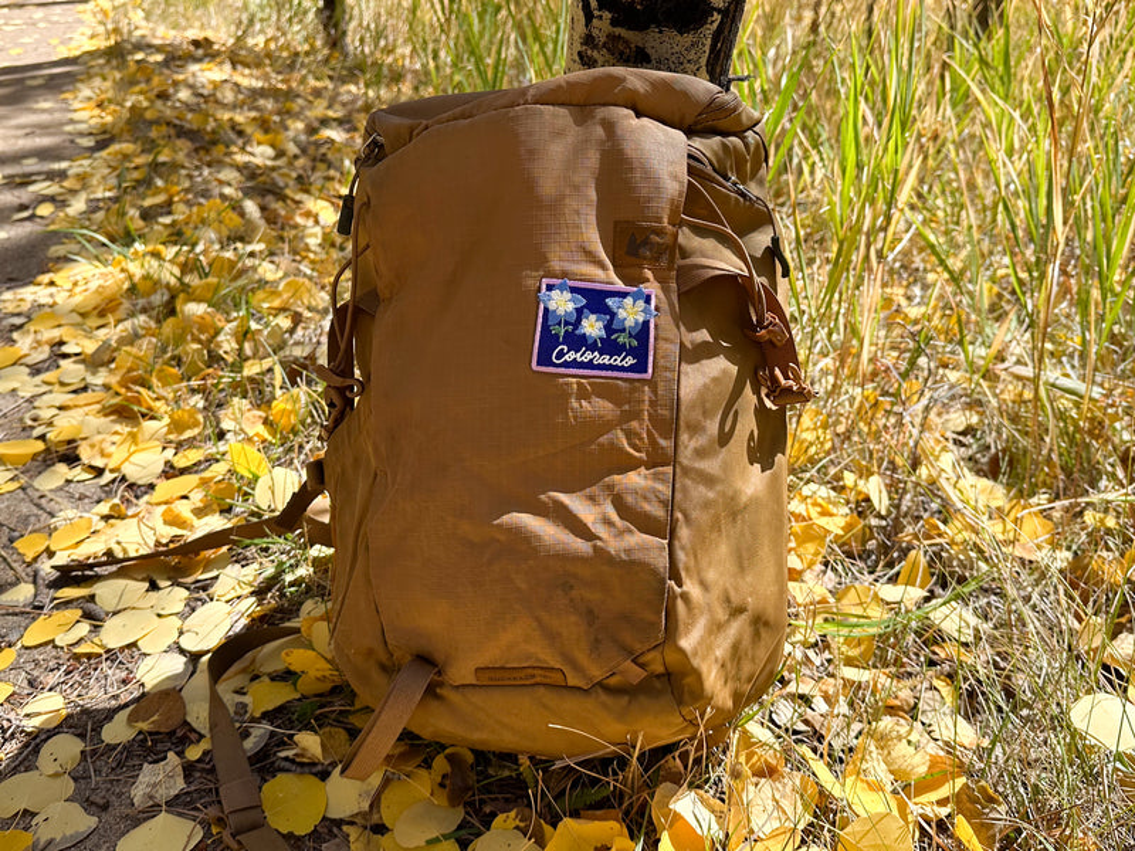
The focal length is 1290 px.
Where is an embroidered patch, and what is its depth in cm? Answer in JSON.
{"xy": [595, 329], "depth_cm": 81.6}
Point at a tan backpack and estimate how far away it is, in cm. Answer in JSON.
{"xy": [562, 420], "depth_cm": 80.7}
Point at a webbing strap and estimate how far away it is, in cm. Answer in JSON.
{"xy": [230, 532], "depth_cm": 105.4}
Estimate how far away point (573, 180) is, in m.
0.824
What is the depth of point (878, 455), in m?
1.188
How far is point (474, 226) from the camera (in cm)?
83.4
